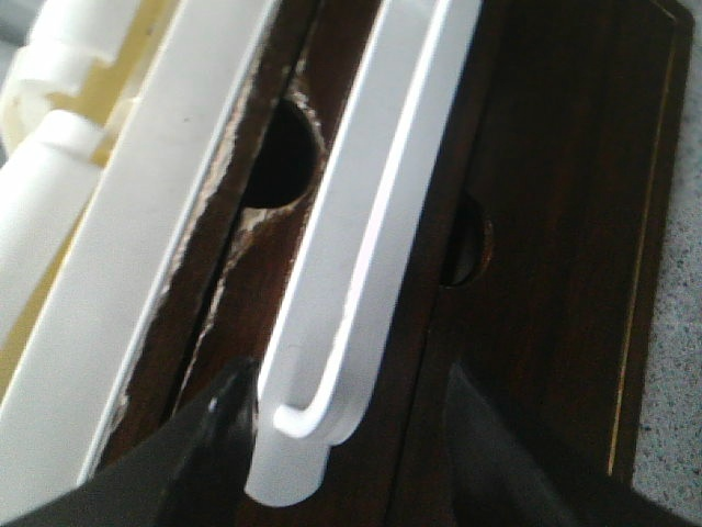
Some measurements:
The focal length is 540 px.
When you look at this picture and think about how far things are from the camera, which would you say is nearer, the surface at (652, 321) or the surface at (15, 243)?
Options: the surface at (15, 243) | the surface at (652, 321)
the surface at (15, 243)
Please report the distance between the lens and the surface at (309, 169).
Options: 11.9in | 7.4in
7.4in
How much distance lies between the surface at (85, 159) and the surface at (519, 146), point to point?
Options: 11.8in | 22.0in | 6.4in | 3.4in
6.4in
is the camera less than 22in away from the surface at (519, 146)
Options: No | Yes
Yes
